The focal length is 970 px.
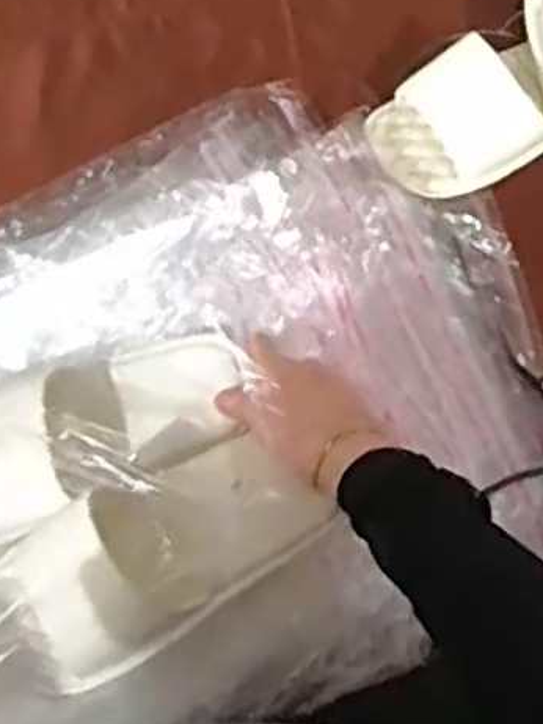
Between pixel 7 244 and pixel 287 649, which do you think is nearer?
pixel 287 649

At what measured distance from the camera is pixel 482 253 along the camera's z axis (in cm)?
69.9

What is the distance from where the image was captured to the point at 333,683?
23.37 inches

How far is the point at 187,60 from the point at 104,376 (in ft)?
0.972

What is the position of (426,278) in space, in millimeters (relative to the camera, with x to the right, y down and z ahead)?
(109, -59, 677)

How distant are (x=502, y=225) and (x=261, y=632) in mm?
328

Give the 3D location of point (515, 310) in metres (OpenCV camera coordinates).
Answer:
(0.175, -0.037, 0.687)

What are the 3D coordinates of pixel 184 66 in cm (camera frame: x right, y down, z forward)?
(-7.3, -24.8, 80.2)

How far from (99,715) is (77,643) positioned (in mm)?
51

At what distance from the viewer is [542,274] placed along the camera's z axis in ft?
2.282

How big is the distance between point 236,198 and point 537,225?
232 mm

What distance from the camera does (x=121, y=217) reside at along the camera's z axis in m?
0.670

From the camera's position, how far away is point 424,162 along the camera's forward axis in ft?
2.372

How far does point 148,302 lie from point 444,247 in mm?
218

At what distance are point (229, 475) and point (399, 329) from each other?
0.159 m

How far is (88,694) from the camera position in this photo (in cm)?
61.4

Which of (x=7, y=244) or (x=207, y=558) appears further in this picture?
(x=7, y=244)

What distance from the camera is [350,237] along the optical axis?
68.3cm

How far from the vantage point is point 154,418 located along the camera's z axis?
659mm

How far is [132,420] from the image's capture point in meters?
0.662
